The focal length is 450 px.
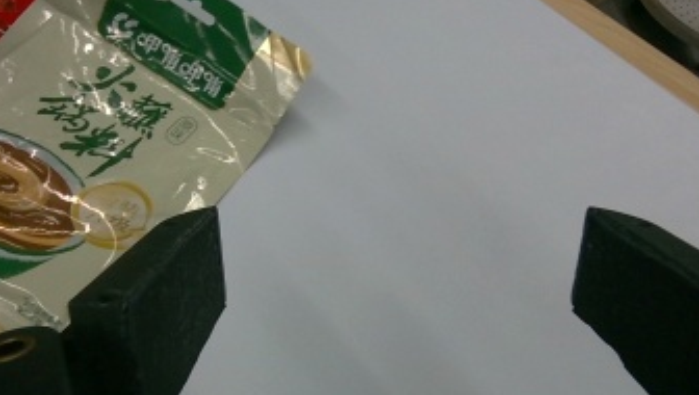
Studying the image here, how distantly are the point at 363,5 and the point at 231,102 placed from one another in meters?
0.143

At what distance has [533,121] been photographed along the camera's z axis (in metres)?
0.278

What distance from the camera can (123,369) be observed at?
0.062 metres

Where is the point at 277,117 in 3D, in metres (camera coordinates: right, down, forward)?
(-0.035, -0.039, 0.223)

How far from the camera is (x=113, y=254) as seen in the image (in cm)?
17.8

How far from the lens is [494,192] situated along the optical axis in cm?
24.0

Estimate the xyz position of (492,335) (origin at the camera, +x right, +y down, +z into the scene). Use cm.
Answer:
(6.2, 6.0, 19.4)

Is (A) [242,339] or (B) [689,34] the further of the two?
(B) [689,34]

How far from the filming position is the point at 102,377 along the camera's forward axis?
6.2 cm

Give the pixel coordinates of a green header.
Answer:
(161, 21)

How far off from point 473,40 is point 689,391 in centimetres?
28.6

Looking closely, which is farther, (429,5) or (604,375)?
(429,5)

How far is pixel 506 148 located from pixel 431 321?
0.120 meters

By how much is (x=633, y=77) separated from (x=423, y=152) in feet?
0.642

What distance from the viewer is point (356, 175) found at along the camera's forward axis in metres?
0.230

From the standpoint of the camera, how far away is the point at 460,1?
341 millimetres

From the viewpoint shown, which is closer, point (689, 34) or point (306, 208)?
point (306, 208)

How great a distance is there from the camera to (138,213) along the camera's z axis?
0.188 metres
